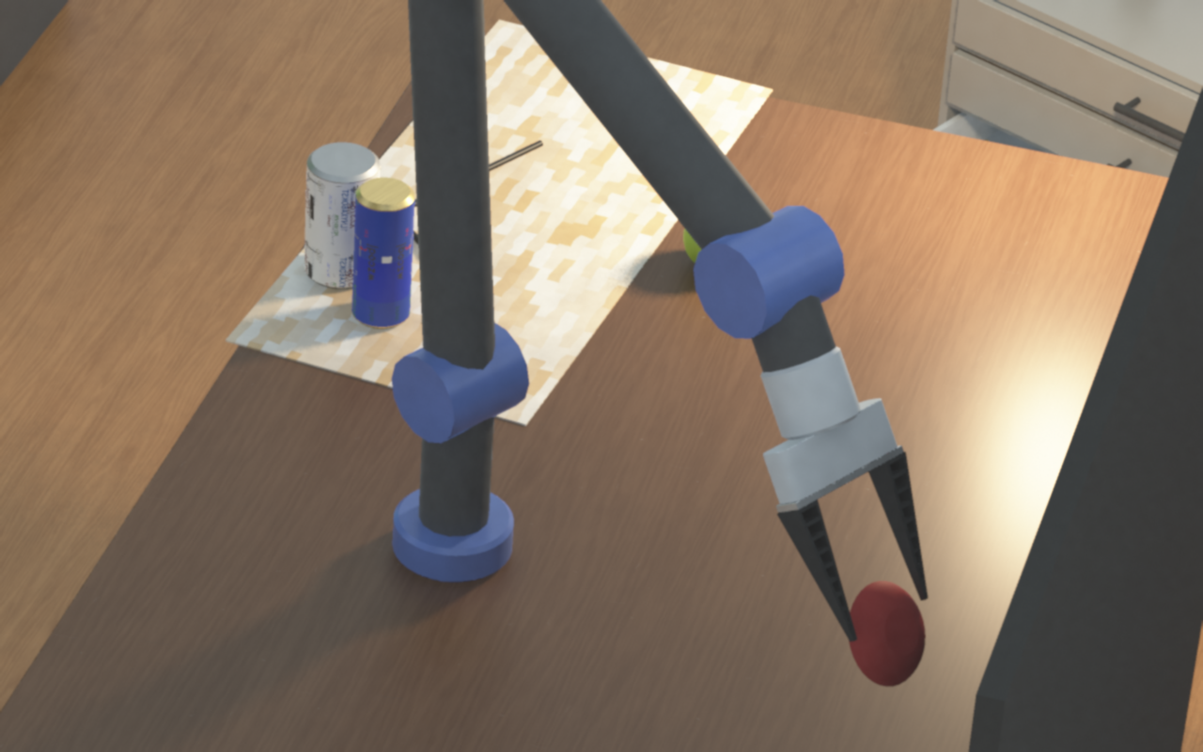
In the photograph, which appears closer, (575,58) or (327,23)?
(575,58)

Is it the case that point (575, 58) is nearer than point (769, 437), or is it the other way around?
point (575, 58)

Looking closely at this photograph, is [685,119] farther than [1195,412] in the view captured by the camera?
No

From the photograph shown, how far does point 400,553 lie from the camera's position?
3.950 metres

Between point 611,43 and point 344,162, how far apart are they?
28.28 inches

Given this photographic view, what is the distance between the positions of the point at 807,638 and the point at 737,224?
0.514 meters

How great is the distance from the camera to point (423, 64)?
12.171 ft

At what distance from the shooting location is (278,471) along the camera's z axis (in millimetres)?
4058

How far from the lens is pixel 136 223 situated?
5.772 metres

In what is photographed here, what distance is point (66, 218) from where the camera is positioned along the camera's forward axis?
5771 mm

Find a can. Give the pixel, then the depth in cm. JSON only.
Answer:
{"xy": [334, 210], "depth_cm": 423.9}

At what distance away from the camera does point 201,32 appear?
615.4cm

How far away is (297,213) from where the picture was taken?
5.810m

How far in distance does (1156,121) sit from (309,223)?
1426mm

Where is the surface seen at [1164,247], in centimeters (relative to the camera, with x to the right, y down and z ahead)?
(43.2, -9.8, 359.7)

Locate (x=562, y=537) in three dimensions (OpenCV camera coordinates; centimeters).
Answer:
(-3.3, 13.7, 400.4)

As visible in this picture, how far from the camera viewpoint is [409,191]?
164.82 inches

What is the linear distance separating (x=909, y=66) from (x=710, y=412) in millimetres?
2089
